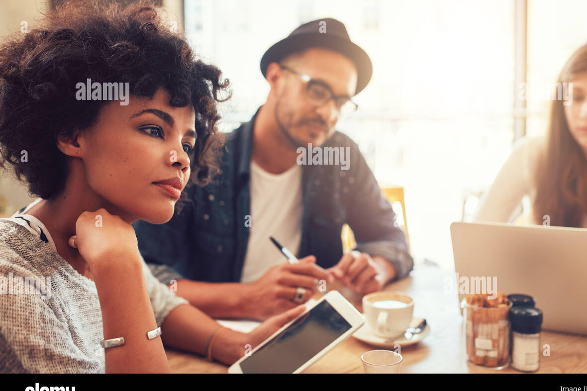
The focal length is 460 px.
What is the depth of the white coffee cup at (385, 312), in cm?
96.3
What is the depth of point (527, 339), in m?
0.84
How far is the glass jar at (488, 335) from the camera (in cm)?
86.0
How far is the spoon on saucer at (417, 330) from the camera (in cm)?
100.8
